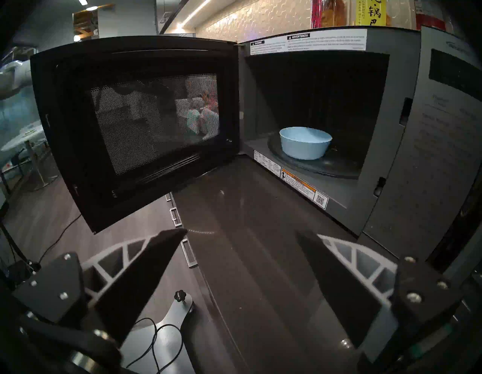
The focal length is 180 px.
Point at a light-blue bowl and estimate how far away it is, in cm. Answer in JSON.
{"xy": [303, 143], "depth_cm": 37.2}
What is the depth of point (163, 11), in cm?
101.9
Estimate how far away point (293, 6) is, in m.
0.615
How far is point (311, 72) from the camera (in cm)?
54.6
